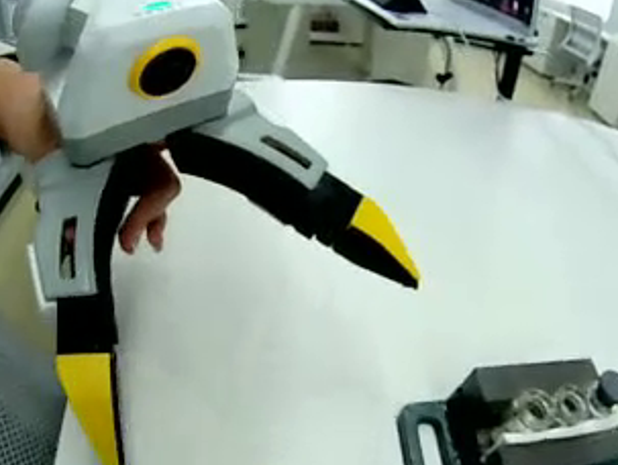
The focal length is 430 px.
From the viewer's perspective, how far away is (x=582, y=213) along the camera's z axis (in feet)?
1.277

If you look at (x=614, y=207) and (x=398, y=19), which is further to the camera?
(x=398, y=19)

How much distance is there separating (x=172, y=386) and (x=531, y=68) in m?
4.764

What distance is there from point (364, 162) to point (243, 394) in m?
0.267

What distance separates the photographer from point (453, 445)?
18.9 cm

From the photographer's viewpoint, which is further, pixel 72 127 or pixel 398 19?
pixel 398 19

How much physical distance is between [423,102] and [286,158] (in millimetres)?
428

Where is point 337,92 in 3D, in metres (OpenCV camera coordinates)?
(0.039, -0.191, 0.567)

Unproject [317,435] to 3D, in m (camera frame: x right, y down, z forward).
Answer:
(0.005, 0.099, 0.197)

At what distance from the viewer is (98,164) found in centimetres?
16.5

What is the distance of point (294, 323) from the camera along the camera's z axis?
25.3 centimetres

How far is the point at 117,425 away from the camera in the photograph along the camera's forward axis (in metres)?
0.132

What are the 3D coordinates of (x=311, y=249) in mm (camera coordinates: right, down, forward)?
(2, 12, 306)

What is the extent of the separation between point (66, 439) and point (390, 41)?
10.671 feet

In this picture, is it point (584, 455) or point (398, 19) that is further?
point (398, 19)

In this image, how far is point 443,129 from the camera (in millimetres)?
502

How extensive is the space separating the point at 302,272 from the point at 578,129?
0.576 metres

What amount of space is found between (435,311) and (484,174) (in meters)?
0.214

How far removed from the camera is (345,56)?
3522mm

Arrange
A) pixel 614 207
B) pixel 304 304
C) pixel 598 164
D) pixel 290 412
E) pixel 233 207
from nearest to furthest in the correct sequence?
pixel 290 412 < pixel 304 304 < pixel 233 207 < pixel 614 207 < pixel 598 164

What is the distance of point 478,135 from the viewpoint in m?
0.500

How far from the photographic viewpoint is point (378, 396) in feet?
0.710

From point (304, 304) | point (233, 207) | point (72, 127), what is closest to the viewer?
point (72, 127)
